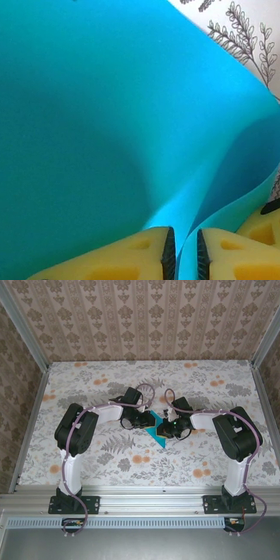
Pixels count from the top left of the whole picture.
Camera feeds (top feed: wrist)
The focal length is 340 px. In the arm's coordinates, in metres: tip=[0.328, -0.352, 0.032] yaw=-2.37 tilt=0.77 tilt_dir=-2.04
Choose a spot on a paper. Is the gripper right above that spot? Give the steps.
Paper: at (33, 84)
Where the gripper would land: (158, 224)
Gap right in the picture ≈ -0.032 m
Gap up in the picture ≈ 0.046 m
Picture right, in the arm's axes = (cos(yaw), sin(yaw)) = (cos(-2.37), sin(-2.37)) = (-0.717, -0.697)
Picture up, in the arm's axes = (-sin(yaw), cos(yaw)) = (0.697, -0.717)
Move = gap right × picture right + gap up × picture up = -0.032 × (-0.717, -0.697) + 0.046 × (0.697, -0.717) = (0.055, -0.011) m
New position = tip + move = (0.328, -0.352) + (0.055, -0.011) = (0.383, -0.363) m
Distance to move = √(0.055² + (-0.011)²) = 0.056 m
Lined up (within 0.02 m)? 0.056 ≥ 0.02, so no
